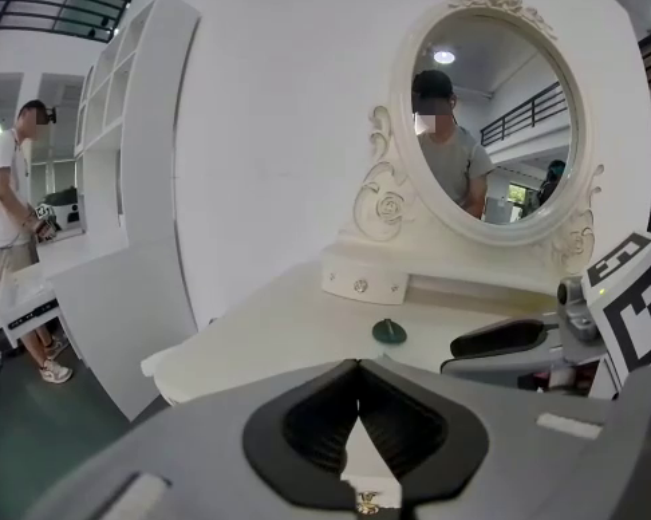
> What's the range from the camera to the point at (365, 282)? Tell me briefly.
I'd say 37.6 centimeters.
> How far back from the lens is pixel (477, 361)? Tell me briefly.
Around 12.2 centimeters.
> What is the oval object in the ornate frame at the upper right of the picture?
It is a mirror.
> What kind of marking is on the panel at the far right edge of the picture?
Black-and-white square marker patterns
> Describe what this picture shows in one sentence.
A gripper with black jaws faces a white vanity table with an ornate oval mirror reflecting a person in a cap, while another person stands by white shelving on the left.
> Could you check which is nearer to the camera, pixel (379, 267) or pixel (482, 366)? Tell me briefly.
Pixel (482, 366), I think.
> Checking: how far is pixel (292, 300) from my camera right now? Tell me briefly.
38.8 centimeters from the camera.
